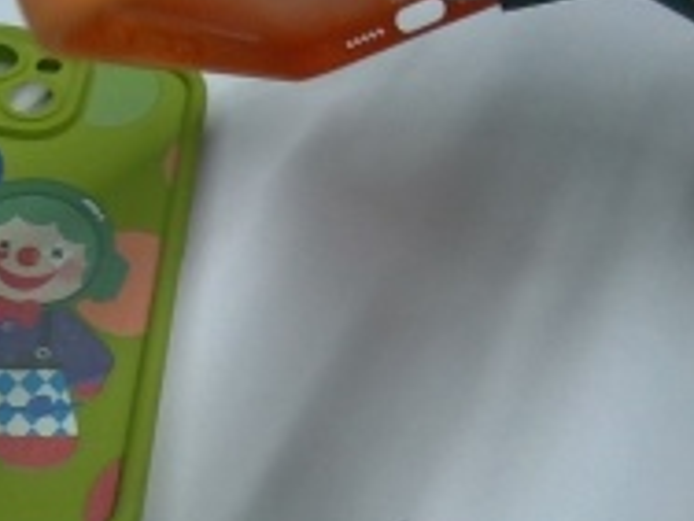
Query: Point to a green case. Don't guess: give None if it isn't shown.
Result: (27, 293)
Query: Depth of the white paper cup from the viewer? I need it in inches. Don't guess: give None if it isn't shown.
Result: None
